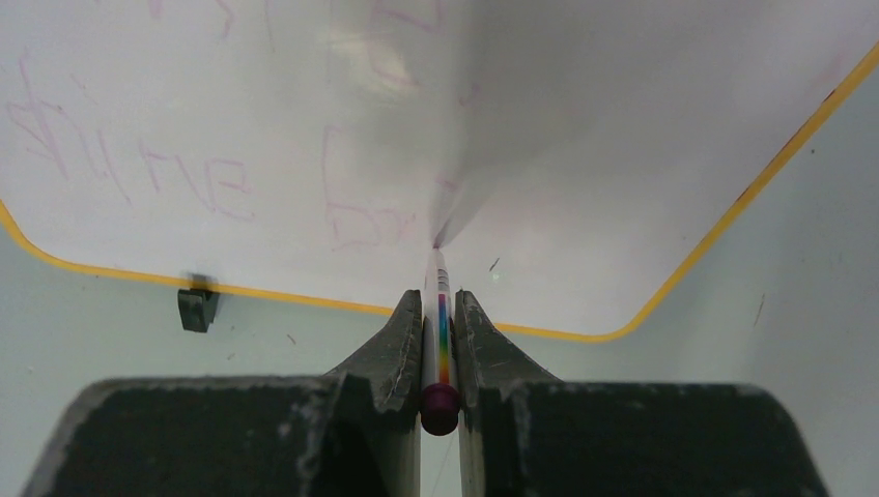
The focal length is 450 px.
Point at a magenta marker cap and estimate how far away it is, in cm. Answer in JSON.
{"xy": [441, 401], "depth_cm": 9.0}
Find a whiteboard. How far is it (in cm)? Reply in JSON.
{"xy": [239, 135], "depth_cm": 18.5}
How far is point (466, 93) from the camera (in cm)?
17.2
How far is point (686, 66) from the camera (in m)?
0.163
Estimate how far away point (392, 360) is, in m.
0.088
